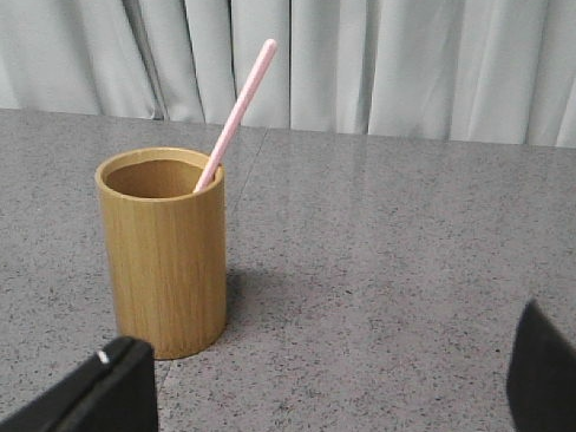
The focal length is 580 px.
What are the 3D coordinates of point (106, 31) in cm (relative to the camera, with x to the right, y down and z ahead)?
(-23.8, -24.3, 78.3)

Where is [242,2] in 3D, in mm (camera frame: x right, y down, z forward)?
(-57, -268, 738)

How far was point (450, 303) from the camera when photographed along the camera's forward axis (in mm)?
483

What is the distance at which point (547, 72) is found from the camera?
0.745m

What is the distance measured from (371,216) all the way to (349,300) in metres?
0.148

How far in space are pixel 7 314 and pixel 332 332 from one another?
251mm

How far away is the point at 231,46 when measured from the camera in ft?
2.548

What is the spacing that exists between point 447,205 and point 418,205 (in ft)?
0.108

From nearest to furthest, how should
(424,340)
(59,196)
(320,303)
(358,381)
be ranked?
(358,381) < (424,340) < (320,303) < (59,196)

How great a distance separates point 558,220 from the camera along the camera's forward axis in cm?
61.0

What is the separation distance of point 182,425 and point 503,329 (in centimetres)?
25.5

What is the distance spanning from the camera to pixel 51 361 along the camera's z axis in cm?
42.1

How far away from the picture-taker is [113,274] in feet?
1.326

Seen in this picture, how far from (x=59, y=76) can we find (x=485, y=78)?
572 millimetres

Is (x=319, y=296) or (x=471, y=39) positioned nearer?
(x=319, y=296)

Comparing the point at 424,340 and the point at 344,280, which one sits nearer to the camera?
the point at 424,340

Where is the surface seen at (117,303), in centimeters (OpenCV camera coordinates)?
(-11.9, 6.2, 41.6)

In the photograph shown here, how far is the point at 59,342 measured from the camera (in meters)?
0.437

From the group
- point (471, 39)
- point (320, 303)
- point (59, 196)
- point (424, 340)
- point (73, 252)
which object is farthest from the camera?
point (471, 39)

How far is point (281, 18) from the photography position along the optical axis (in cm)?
73.6

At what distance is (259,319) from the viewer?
0.462m

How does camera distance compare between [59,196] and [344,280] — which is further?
[59,196]

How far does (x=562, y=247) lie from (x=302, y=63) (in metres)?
0.396
